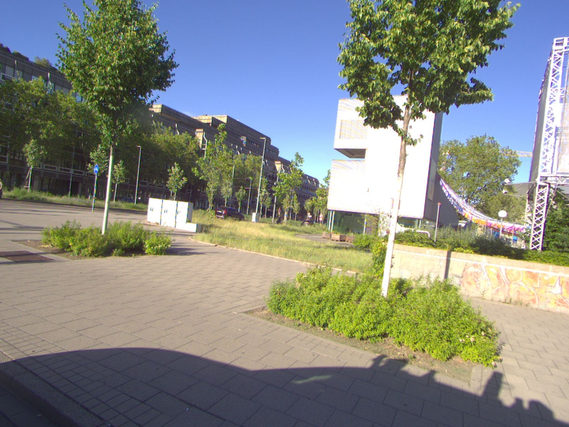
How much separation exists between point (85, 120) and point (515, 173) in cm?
7982

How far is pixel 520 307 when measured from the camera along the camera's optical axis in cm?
720

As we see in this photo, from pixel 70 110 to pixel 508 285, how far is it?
60883 mm

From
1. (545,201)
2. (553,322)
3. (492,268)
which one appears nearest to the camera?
(553,322)

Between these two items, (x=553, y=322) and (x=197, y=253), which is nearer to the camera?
(x=553, y=322)

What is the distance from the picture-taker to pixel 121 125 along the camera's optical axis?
8941mm

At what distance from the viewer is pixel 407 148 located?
5.32m

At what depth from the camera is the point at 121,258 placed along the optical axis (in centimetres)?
790

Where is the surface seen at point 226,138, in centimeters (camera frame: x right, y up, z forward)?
(-434, 538, 2671)

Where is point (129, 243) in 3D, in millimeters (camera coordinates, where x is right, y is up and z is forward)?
(-3721, -691, 8571)

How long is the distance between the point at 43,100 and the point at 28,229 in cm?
6412

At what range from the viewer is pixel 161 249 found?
8638 millimetres

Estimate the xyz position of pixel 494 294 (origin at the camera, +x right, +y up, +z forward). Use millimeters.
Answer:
(4694, -1730, 7652)

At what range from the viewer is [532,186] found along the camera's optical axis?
15.2 metres

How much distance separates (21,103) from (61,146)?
963cm

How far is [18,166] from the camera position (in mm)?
59779

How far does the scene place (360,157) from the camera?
38772 millimetres

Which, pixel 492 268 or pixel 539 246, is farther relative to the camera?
pixel 539 246

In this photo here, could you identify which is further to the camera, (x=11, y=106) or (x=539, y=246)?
(x=11, y=106)

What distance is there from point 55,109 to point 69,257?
188ft

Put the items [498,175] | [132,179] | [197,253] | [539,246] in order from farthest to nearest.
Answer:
[132,179] > [498,175] > [539,246] > [197,253]

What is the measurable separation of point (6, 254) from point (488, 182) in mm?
73300

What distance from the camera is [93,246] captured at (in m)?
7.57
